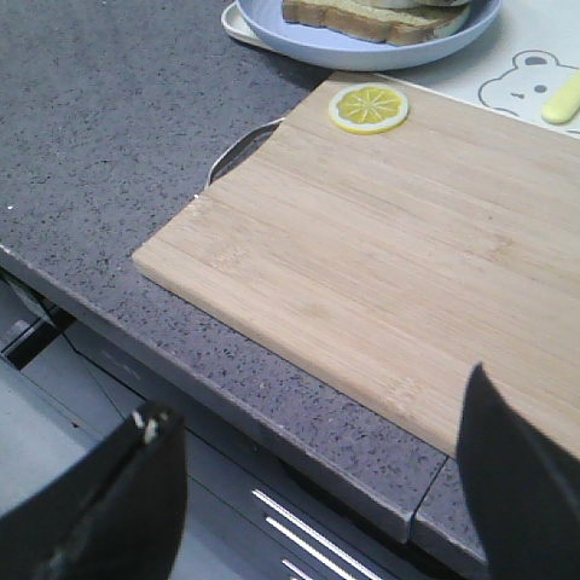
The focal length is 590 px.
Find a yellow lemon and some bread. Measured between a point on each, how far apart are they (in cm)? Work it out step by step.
Yellow lemon: at (372, 108), depth ≈ 43.5 cm
Bread: at (399, 27), depth ≈ 47.6 cm
Offset across the image ≈ 7.9 cm
Depth offset = 47.6 − 43.5 = 4.1 cm
Straight-line distance = √(offset across the image² + depth offset²) = √(7.9² + 4.1²) = 8.9 cm
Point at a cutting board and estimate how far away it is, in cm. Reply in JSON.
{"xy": [442, 244], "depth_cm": 35.3}
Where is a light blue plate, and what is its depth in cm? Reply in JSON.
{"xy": [322, 47], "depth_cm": 45.0}
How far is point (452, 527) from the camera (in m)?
0.269
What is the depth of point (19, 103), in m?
0.506
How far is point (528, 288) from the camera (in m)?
0.328
